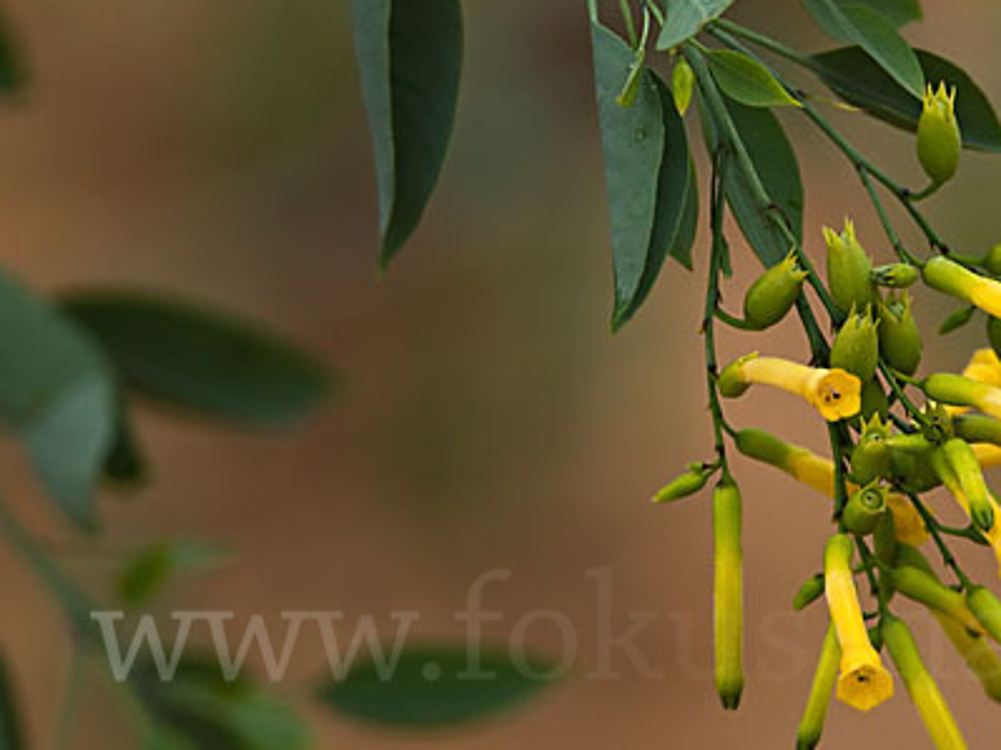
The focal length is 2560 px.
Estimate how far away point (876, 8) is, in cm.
37.4
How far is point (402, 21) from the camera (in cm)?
36.1
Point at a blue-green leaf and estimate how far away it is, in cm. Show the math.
Position in the image: (628, 166)
Edge pixels: (618, 36), (625, 319)
Size in the image = √((625 - 618)² + (319 - 36)²) = 283 px
Actual size ≈ 3.8 cm
Distance from the camera = focal length · actual size / size in the image = 2560 · 3.8 / 283 = 34.4 cm
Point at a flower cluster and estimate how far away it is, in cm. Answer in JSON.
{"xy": [949, 462], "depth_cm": 34.9}
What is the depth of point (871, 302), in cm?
34.5
